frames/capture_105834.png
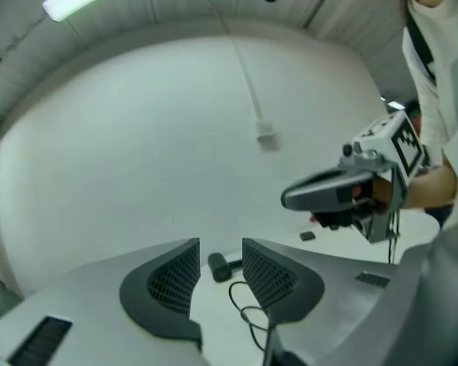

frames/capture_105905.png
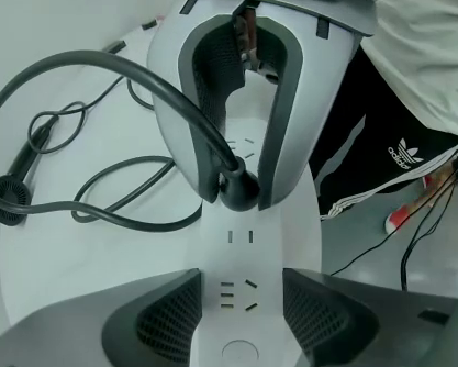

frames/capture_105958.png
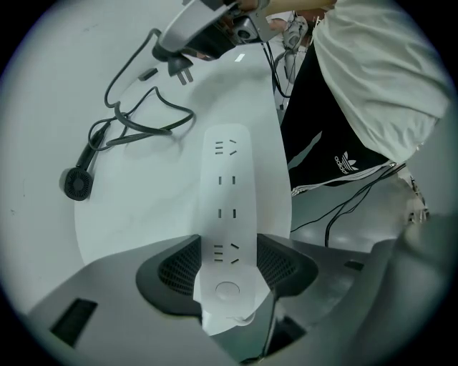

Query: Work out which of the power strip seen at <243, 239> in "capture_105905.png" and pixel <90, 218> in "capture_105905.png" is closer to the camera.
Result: power strip seen at <243, 239> in "capture_105905.png"
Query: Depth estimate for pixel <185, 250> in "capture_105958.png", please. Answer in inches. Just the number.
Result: 2.5
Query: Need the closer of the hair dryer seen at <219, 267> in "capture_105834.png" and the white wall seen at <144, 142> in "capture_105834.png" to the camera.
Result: hair dryer
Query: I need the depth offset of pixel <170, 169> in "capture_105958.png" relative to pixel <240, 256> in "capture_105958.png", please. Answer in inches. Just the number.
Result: 2.4
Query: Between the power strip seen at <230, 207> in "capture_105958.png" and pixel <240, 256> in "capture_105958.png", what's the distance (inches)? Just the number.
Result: 1.7
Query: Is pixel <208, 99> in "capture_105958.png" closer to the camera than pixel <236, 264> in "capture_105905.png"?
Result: No
